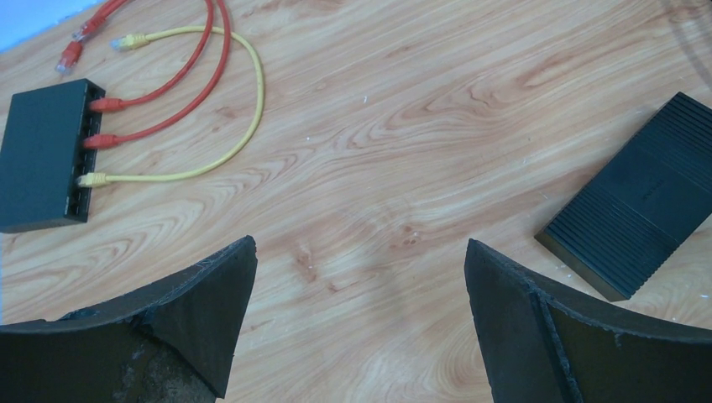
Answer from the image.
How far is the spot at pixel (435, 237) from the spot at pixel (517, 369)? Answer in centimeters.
19.2
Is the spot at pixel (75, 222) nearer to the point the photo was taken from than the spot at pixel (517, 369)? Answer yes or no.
No.
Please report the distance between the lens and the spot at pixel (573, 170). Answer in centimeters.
28.0
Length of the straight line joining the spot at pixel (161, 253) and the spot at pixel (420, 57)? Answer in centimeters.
30.6
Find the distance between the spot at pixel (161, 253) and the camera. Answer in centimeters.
34.3
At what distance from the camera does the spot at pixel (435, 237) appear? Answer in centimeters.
29.0
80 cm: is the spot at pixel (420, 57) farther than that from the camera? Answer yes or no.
No.
